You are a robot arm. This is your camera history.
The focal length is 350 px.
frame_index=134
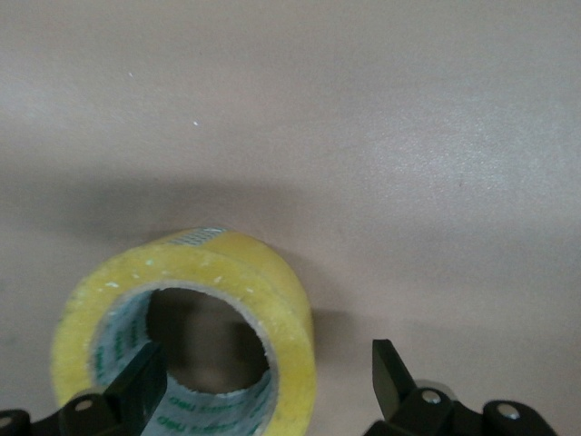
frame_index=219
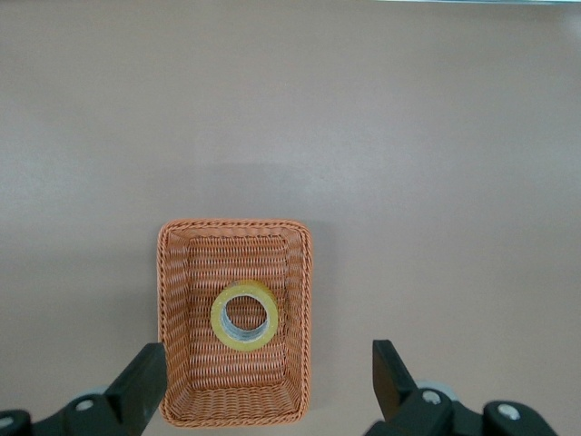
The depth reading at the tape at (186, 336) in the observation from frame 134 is 7.0 in.
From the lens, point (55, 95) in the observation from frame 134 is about 6.5 in away.
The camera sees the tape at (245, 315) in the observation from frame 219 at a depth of 24.4 in.
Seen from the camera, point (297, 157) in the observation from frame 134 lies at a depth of 6.5 in.
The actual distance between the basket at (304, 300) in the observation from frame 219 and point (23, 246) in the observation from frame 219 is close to 19.1 in.
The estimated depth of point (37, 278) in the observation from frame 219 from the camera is 23.4 in.
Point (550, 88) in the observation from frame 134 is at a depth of 6.3 in.
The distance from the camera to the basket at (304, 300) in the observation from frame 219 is 22.3 in.
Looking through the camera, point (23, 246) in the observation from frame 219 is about 23.2 in away.
